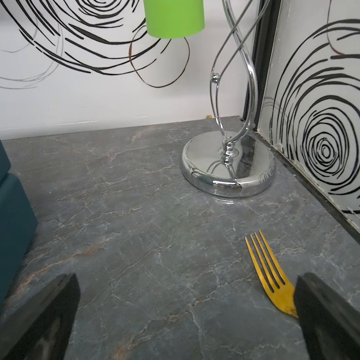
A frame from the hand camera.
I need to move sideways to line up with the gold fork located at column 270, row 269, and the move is 8.0 centimeters to the right.
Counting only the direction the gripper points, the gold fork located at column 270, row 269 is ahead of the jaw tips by 9.0 centimeters.
